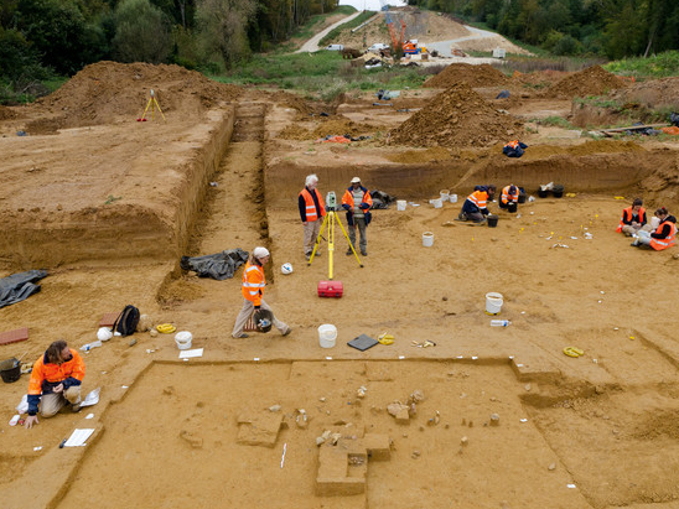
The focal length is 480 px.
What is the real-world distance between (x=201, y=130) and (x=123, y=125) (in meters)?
3.85

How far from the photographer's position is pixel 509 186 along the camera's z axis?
12943 mm

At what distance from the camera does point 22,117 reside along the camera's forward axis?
2094 centimetres

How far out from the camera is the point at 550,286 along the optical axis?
29.1 feet

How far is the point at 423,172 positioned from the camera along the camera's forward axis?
14236mm

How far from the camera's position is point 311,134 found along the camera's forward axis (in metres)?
18.2

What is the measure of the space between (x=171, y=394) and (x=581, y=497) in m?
4.71

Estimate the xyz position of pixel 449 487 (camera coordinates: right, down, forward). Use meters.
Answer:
(1.09, 2.31, 4.70)

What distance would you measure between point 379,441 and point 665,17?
50.7 meters

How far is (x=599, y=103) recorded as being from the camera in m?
20.6

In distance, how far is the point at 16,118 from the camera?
20.7m

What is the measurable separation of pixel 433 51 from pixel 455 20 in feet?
77.2

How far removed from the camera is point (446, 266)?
32.0 feet

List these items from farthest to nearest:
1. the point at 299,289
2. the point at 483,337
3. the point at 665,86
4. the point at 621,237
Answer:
the point at 665,86 > the point at 621,237 > the point at 299,289 > the point at 483,337

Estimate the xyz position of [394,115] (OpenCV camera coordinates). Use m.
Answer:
(2.69, -6.79, 23.30)

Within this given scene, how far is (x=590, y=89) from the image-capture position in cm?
2497

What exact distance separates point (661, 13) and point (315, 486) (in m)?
50.9

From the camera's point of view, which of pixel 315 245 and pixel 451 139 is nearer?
pixel 315 245

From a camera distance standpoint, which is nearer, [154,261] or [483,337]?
[483,337]

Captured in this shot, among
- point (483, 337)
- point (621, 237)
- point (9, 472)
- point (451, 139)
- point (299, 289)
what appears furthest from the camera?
point (451, 139)

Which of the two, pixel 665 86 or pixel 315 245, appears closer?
pixel 315 245

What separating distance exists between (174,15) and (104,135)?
120 feet

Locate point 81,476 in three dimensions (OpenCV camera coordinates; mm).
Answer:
(-2580, 2215, 4731)
